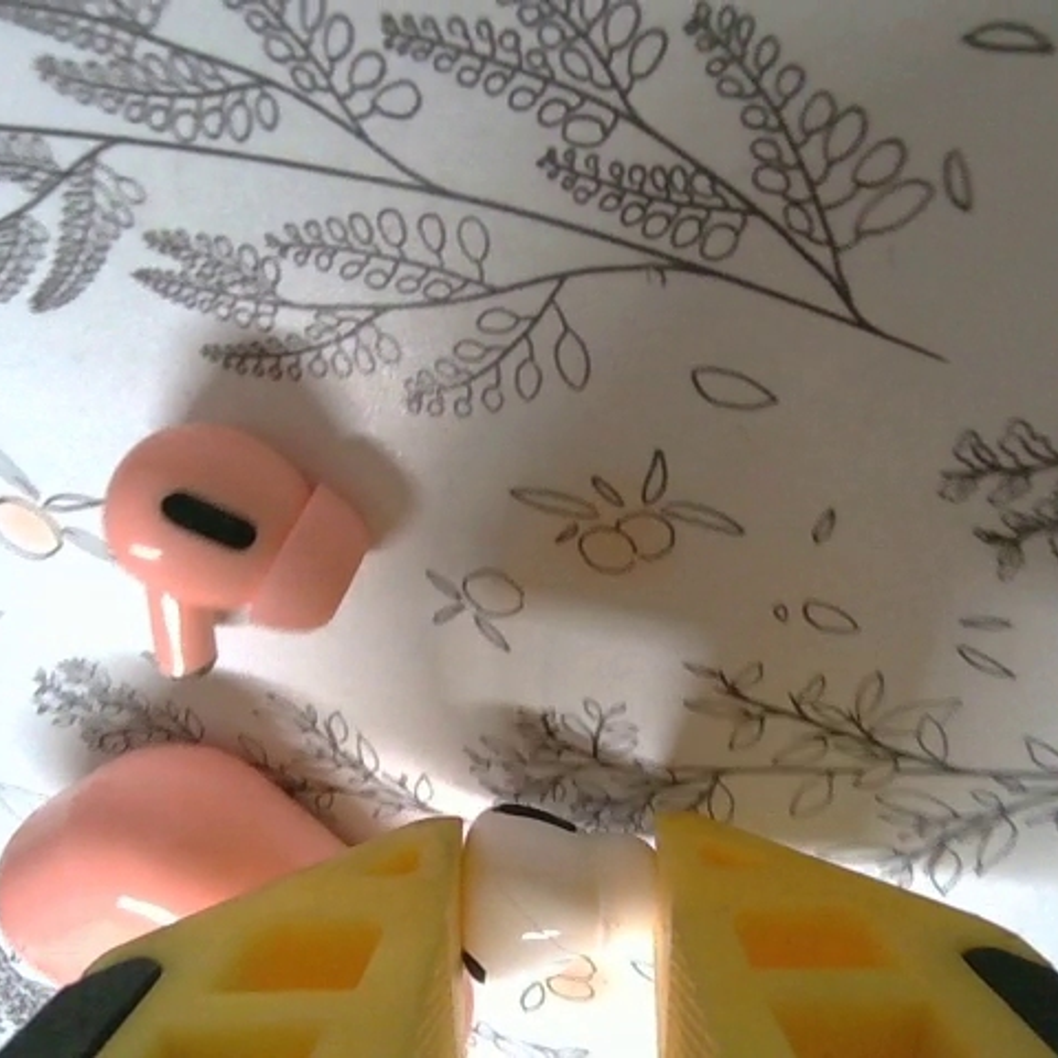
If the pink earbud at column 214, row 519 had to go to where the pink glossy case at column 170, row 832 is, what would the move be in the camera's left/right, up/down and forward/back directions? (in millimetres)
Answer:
left: 14 mm; down: 33 mm; forward: 23 mm
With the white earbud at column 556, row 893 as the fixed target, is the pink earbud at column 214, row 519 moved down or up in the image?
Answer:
down
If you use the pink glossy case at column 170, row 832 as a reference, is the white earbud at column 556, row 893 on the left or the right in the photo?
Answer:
right
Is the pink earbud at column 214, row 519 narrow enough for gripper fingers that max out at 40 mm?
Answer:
yes
